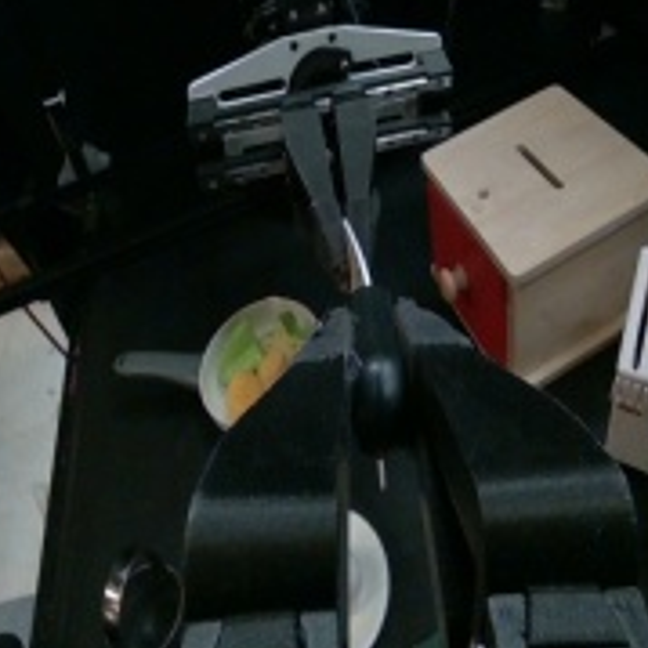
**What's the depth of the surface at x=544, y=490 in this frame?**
76 millimetres.

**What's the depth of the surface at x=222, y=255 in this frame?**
776 millimetres.

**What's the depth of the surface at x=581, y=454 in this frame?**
81 millimetres.

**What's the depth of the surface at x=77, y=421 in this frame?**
651 millimetres.

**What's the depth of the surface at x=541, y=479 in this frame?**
78 millimetres.

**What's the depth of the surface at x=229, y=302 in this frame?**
710 millimetres.

